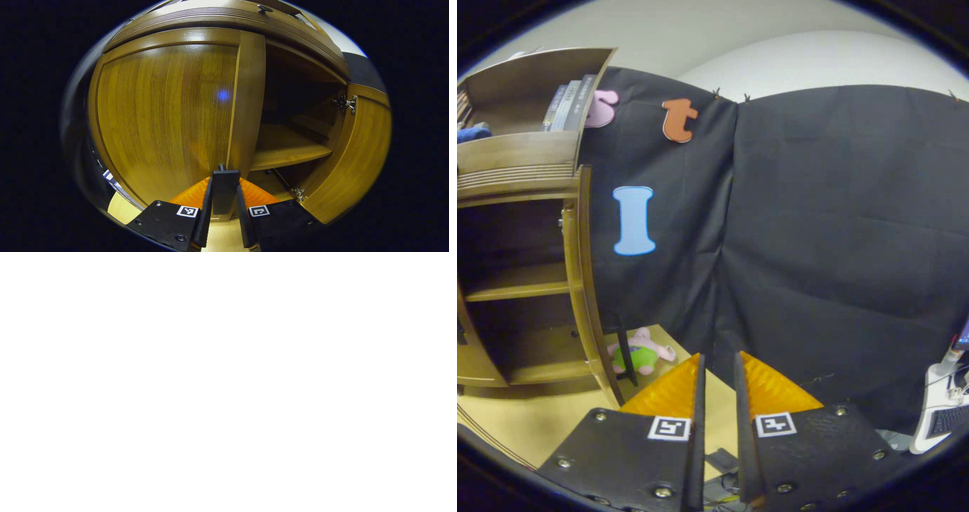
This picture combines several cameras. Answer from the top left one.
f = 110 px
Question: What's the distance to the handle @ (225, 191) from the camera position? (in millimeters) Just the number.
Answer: 115

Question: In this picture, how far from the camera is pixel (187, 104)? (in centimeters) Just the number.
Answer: 10.9

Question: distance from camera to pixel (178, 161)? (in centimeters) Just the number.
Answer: 13.0

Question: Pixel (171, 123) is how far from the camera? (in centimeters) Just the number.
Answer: 11.3

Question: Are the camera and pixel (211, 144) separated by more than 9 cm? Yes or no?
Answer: Yes

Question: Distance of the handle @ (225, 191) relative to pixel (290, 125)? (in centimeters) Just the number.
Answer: 40.0

